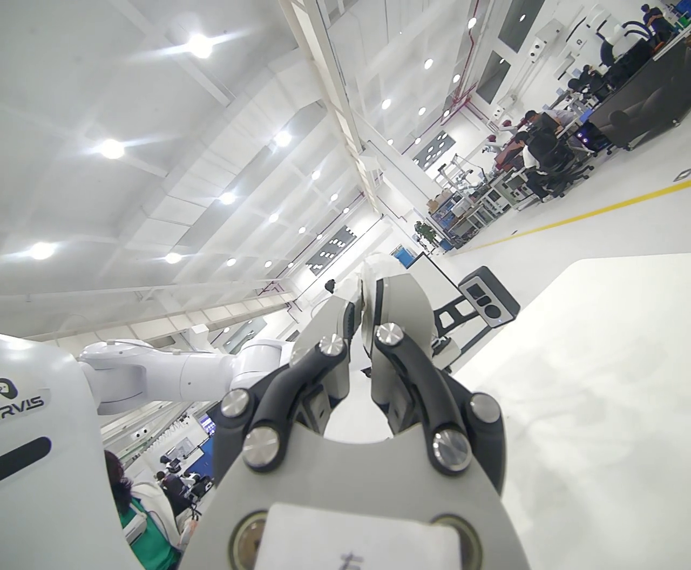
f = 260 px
Find which of point x=378, y=264 and point x=221, y=65 lies farther from the camera.
=> Point x=221, y=65.
Compute the norm of the vector from point x=378, y=264 to point x=221, y=65. No need to be exact. Don't use digits.
=> Three hundred fifty-one centimetres.
How far is point x=295, y=497 from me, looking through this camera? No need to be exact. Don't use digits.
=> Five centimetres.
how far away is point x=290, y=80 from the camera in this shot
No need to be exact. Don't use digits.
=> Three hundred thirteen centimetres.
Need the farther of point x=566, y=122 and point x=235, y=335 from the camera.
=> Point x=235, y=335.
Find the distance between point x=365, y=17 and the camera. No need to be exact. Don't use digits.
=> Three hundred five centimetres.
